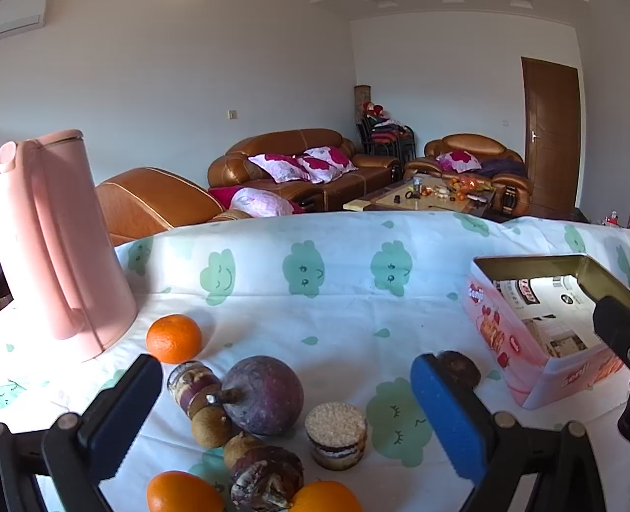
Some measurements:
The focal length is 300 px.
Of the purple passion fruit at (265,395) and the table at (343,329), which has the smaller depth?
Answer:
the purple passion fruit
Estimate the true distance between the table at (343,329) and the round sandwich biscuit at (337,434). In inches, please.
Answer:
5.0 in
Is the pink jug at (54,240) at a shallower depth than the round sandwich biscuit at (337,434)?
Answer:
nope
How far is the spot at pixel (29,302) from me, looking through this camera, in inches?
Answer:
5.6 in
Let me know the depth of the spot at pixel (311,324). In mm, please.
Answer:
270 mm
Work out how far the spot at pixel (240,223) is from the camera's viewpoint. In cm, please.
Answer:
35.5 cm
